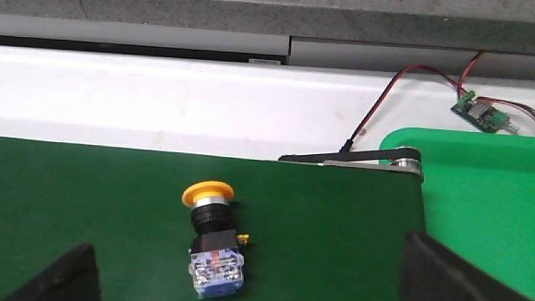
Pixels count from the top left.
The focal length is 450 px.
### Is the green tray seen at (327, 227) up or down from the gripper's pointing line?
down

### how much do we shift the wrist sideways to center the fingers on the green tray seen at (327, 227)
5.8 centimeters right

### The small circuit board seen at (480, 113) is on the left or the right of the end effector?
right

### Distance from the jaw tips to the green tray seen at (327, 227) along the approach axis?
20.0 centimeters

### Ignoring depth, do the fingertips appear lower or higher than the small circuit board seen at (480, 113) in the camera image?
lower

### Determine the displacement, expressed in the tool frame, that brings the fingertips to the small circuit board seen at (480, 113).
23.9 centimeters right, 6.2 centimeters down, 36.2 centimeters forward

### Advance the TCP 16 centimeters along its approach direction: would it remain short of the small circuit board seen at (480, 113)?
yes

